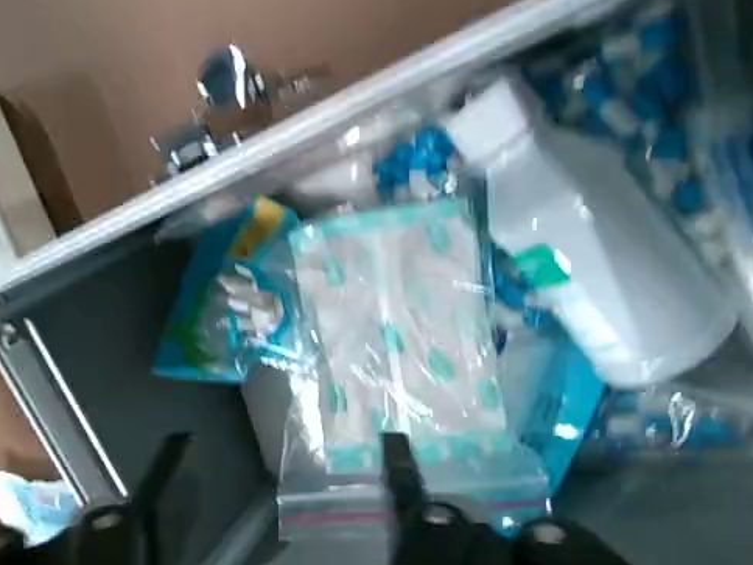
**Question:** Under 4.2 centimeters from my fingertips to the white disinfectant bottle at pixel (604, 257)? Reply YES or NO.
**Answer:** NO.

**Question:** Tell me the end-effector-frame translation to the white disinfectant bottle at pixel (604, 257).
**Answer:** 8.9 centimeters right, then 4.9 centimeters up, then 2.3 centimeters forward.

